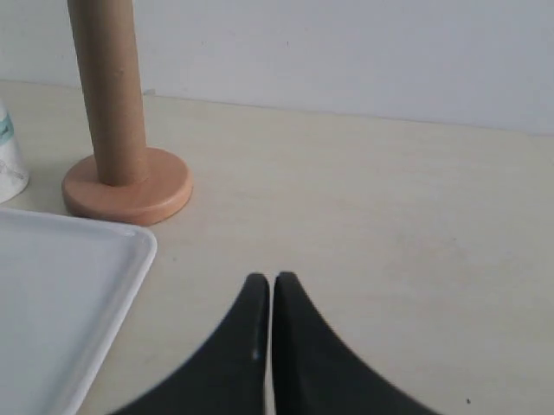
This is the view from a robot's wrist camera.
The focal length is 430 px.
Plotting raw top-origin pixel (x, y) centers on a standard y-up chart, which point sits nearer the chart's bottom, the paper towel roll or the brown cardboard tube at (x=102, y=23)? the brown cardboard tube
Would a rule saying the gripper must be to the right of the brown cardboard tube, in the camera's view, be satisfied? yes
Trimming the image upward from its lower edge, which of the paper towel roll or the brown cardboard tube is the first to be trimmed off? the paper towel roll
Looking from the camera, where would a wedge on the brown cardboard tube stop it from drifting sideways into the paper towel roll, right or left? left
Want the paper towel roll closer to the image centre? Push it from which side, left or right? left
